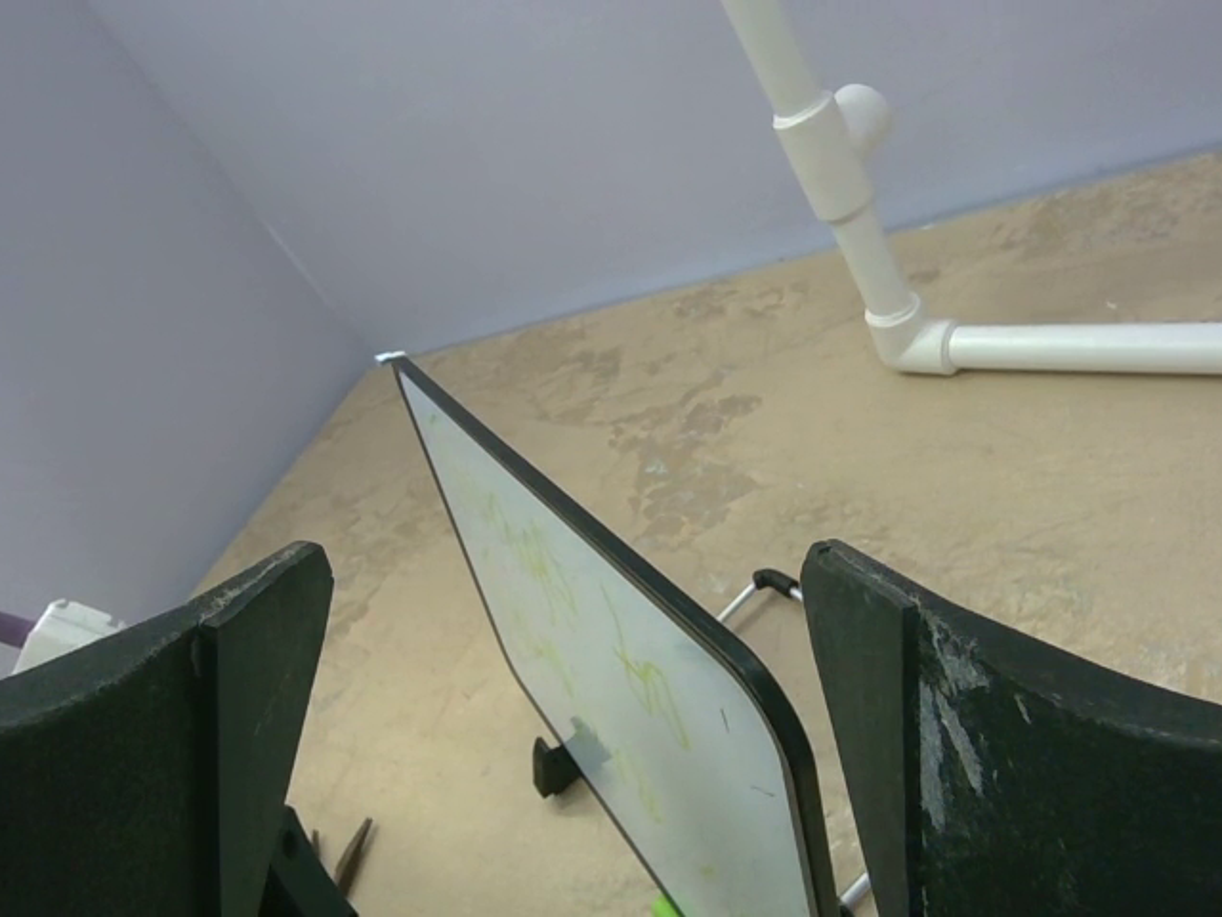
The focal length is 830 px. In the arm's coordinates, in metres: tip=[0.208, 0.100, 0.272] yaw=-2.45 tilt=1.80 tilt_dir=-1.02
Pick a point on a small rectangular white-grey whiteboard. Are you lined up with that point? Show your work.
Small rectangular white-grey whiteboard: at (657, 698)
Where the gripper would land if lowered vertically: (778, 885)
Gap right in the image: about -0.016 m
Gap up in the image: about 0.051 m
Image right, in the arm's axes = (cos(yaw), sin(yaw)) = (cos(-2.45), sin(-2.45)) = (-0.770, -0.638)
Image up, in the arm's axes = (-sin(yaw), cos(yaw)) = (0.638, -0.770)
Move = gap right * image right + gap up * image up = -0.016 * (-0.770, -0.638) + 0.051 * (0.638, -0.770) = (0.045, -0.029) m
New position = tip + move = (0.208, 0.100) + (0.045, -0.029) = (0.253, 0.071) m
Distance to move = sqrt(0.045^2 + (-0.029)^2) = 0.054 m
Lined up (within 0.02 m)? 0.054 >= 0.02, so no
